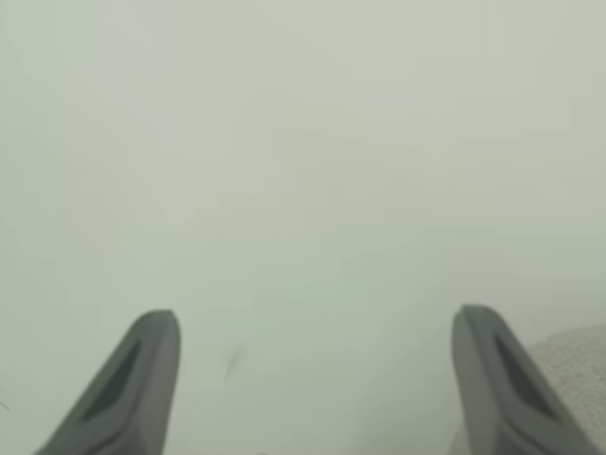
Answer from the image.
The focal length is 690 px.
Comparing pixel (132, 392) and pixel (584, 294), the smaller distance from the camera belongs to pixel (132, 392).
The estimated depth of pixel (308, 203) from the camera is 69.0 centimeters.
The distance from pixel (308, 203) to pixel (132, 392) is 60.1 centimeters.
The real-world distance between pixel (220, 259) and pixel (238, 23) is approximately 21.9 centimeters.
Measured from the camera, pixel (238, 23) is 63.6 centimeters away.
